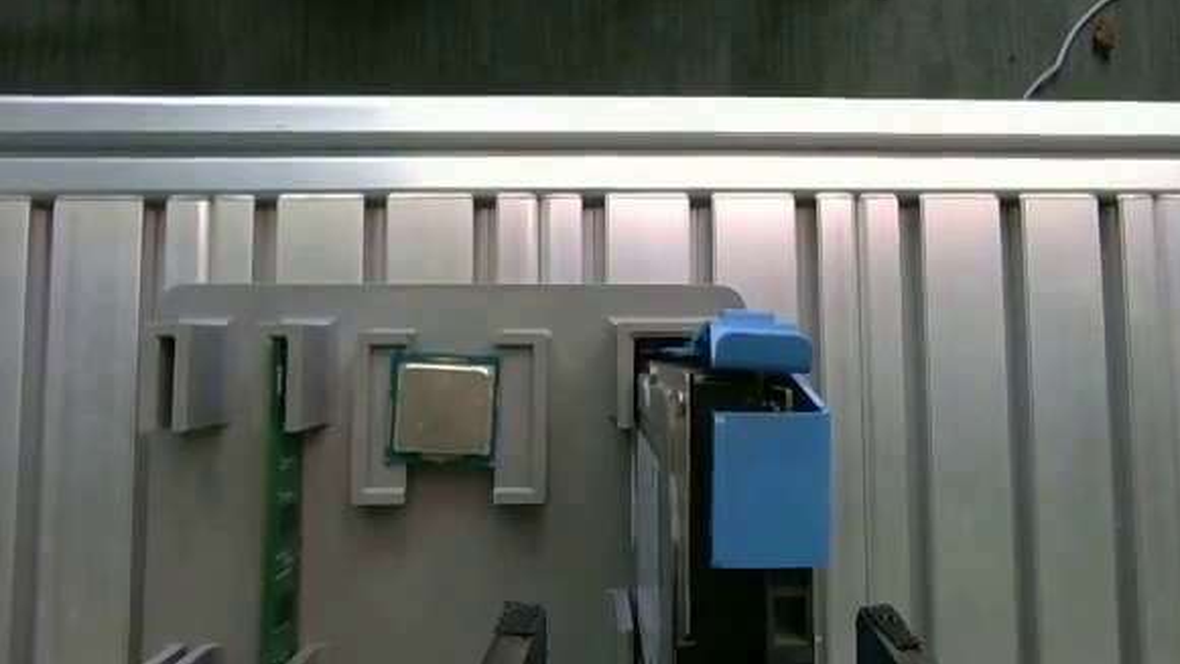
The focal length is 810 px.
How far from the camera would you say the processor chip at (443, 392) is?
Somewhere near 26.7 cm.

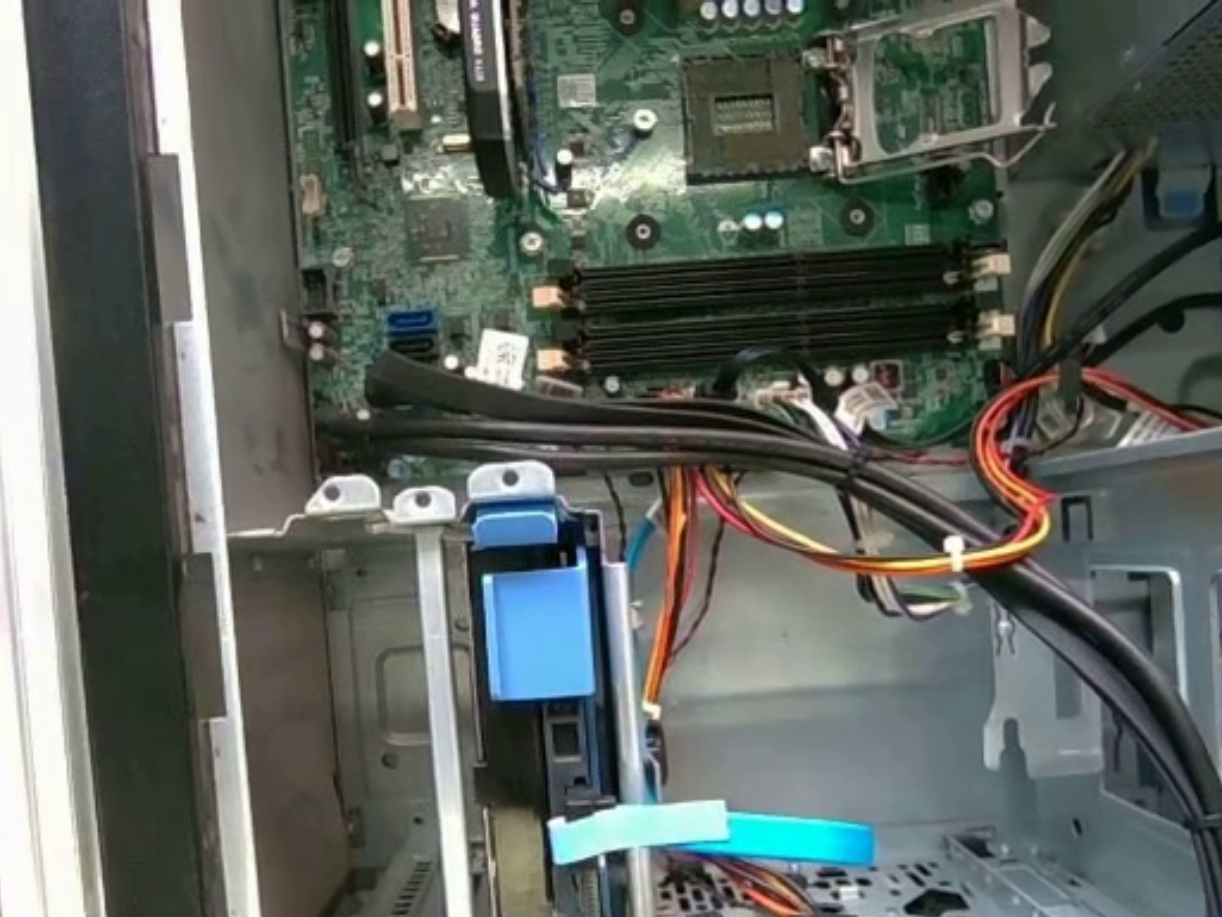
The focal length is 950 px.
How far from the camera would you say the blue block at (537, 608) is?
Somewhere near 19.2 cm.

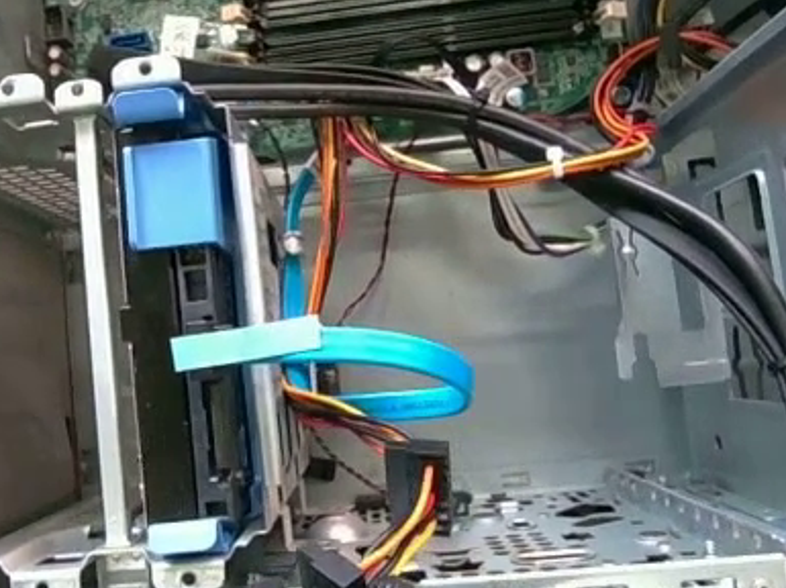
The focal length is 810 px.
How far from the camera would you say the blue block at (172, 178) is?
Somewhere near 20.0 cm.

